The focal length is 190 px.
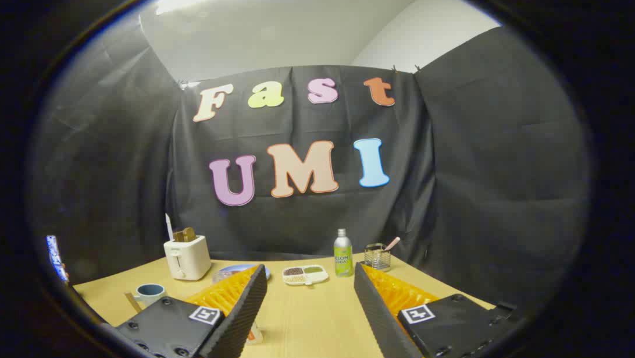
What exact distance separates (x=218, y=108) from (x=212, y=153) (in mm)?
414

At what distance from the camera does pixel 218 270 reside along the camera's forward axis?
619mm

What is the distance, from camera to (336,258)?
575 mm

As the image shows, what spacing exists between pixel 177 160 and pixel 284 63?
4.082 ft

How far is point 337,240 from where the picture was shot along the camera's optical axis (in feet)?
1.935

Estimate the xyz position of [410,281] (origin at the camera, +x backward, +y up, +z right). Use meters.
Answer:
(-0.439, -0.342, 0.278)

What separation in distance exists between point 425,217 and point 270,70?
5.229 ft

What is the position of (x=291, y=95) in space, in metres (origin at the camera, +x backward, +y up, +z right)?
(-1.157, 0.639, -0.170)

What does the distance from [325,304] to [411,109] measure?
1.217 meters

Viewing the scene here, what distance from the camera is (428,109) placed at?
965 millimetres

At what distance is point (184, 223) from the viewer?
0.985 metres

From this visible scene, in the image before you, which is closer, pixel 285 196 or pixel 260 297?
pixel 260 297

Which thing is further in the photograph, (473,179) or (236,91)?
(236,91)

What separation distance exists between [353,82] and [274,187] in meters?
0.970

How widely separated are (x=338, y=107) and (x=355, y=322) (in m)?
1.197

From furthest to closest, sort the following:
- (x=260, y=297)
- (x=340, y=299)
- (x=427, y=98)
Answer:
(x=427, y=98), (x=340, y=299), (x=260, y=297)

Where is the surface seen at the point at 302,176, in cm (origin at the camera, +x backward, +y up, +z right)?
(-100.7, 1.5, -8.1)

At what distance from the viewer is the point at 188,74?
3.849 feet

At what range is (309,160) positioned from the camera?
102.7cm

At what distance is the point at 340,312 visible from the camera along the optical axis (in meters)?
0.347

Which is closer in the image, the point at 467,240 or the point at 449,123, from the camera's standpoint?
the point at 467,240

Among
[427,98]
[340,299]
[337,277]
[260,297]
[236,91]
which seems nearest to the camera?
[260,297]

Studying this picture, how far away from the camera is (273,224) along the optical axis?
97.0 cm
